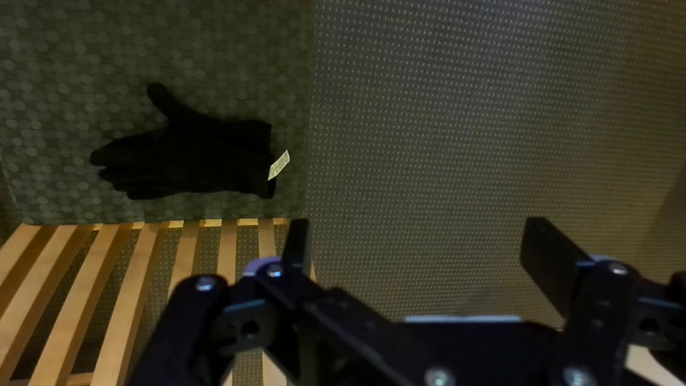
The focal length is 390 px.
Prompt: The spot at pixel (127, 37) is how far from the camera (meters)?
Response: Roughly 0.53 m from the viewpoint.

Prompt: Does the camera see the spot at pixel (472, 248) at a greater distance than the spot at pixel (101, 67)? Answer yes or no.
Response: Yes.

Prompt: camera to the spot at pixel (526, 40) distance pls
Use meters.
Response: It's 1.39 m away.

